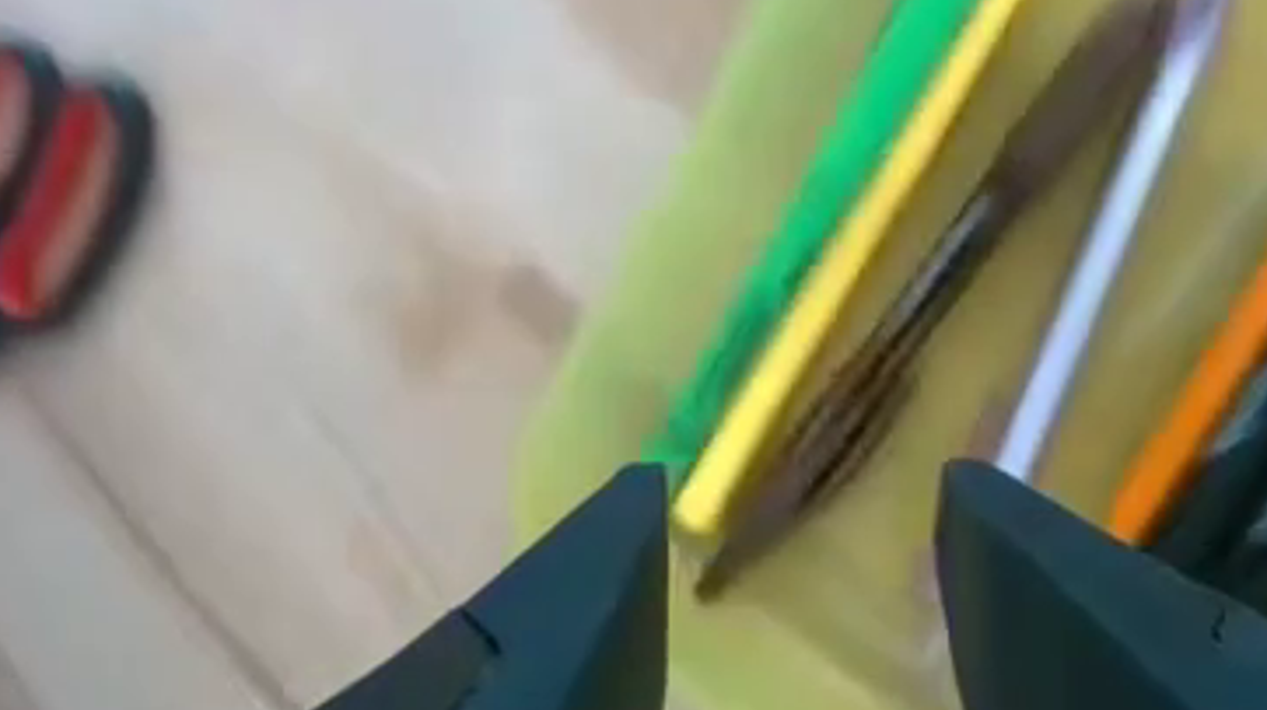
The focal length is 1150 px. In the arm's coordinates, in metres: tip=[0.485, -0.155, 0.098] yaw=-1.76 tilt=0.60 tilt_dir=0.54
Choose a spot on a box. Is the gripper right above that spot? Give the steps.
Box: at (1041, 424)
Going straight down, the gripper lands at: (1019, 473)
Offset right in the image ≈ 0.004 m
Offset up in the image ≈ 0.009 m
Image right, in the arm's axes = (cos(yaw), sin(yaw)) = (cos(-1.76), sin(-1.76)) = (-0.188, -0.982)
Image up, in the arm's axes = (-sin(yaw), cos(yaw)) = (0.982, -0.188)
Move = offset right × image right + offset up × image up = 0.004 × (-0.188, -0.982) + 0.009 × (0.982, -0.188) = (0.008, -0.006) m
Goal = tip + move = (0.485, -0.155) + (0.008, -0.006) = (0.493, -0.161) m
Distance to move = √(0.008² + (-0.006)²) = 0.010 m
Lined up (within 0.02 m)? 0.010 < 0.02, so yes
